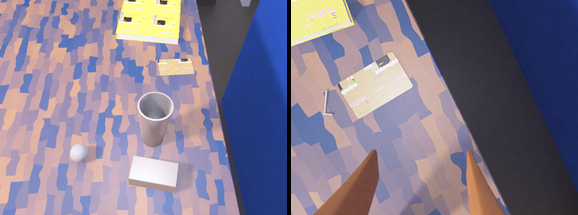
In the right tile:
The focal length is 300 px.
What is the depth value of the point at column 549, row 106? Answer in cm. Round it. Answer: 119 cm.
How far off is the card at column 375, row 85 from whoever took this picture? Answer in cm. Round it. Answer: 41 cm.
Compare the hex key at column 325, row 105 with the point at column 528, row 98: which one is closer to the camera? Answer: The hex key at column 325, row 105.
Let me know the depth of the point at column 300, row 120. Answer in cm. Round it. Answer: 42 cm.
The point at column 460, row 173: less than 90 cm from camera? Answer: Yes.
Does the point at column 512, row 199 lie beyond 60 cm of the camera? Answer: Yes.
